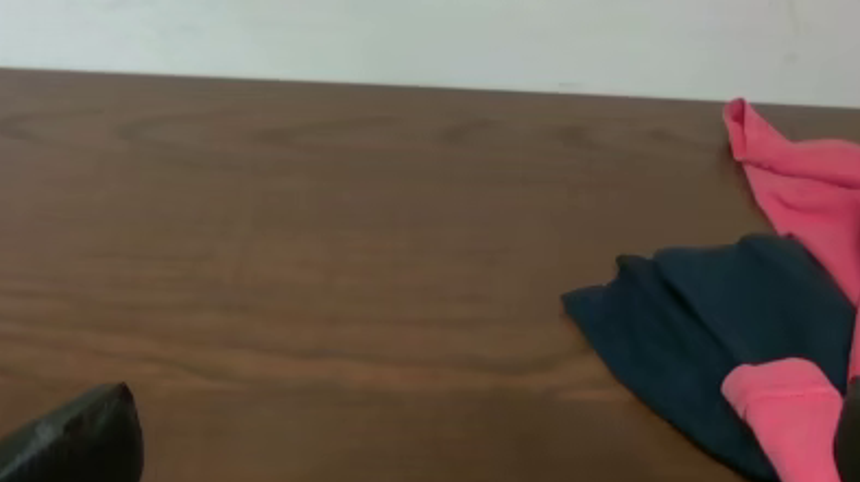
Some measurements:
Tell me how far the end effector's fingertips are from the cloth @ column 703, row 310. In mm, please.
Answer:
289 millimetres
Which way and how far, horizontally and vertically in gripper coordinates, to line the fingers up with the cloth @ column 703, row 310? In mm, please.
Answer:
right: 111 millimetres; down: 138 millimetres
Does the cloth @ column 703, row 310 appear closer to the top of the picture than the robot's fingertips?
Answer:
yes
